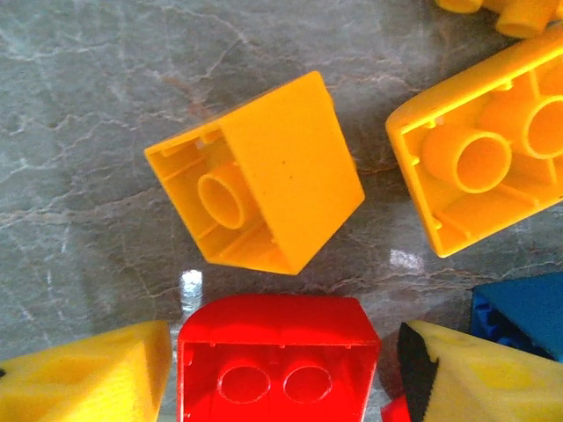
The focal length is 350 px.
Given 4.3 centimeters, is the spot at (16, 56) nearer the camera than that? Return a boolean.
false
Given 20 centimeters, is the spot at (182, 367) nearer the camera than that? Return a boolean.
true
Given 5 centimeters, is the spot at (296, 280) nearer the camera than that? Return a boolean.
false
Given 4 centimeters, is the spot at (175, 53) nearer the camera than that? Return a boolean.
false
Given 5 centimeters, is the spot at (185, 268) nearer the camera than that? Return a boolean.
false
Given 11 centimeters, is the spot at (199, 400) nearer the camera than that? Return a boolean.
true
